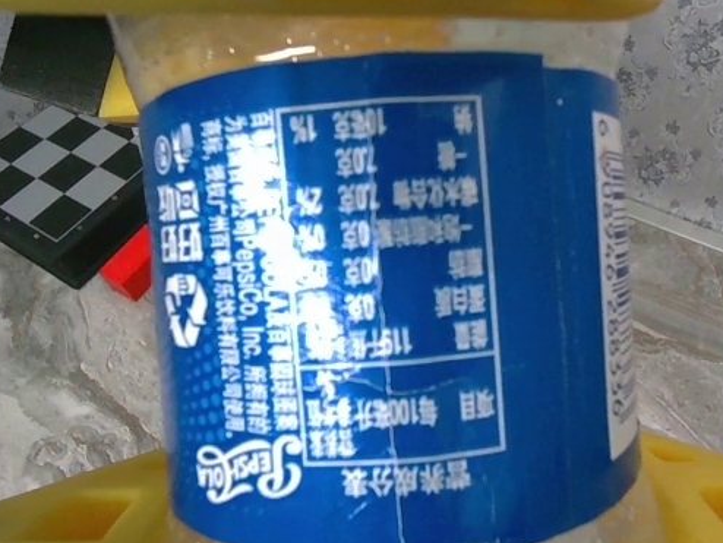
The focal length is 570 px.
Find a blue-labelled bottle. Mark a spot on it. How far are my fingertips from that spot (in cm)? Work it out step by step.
Where the fingertips would meet: at (416, 460), depth ≈ 9.3 cm
Blue-labelled bottle: at (387, 205), depth ≈ 5.3 cm
Ahead = object depth - fingertip depth = 5.3 - 9.3 = -4.0 cm
Right of the fingertips ≈ -0.3 cm
Down from the fingertips ≈ -3.9 cm
Distance = √(ahead² + right² + down²) = √((-4.0)² + (-0.3)² + (-3.9)²) = 5.6 cm
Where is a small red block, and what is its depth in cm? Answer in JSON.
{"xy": [126, 271], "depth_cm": 48.2}
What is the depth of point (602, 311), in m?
0.06
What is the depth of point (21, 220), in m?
0.50
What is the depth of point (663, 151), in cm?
51.8
